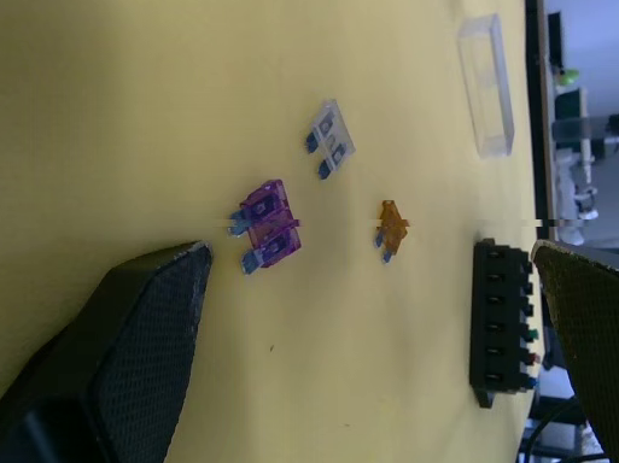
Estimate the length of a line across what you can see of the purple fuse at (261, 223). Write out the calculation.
Real span ~ 1.8 cm
Edge pixels: (250, 195), (277, 261)
Span in pixels = sqrt((277 - 250)**2 + (261 - 195)**2) = 71 px
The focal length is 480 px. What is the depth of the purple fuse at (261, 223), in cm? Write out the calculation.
Depth = focal length * real span / span in pixels = 480 * 1.8 / 71 = 12.2 cm
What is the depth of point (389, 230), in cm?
17.7
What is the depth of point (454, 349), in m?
0.265
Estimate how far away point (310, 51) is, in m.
0.139
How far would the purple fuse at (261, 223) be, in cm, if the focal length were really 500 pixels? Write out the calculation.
Depth = focal length * real span / span in pixels = 500 * 1.8 / 71 = 12.7 cm
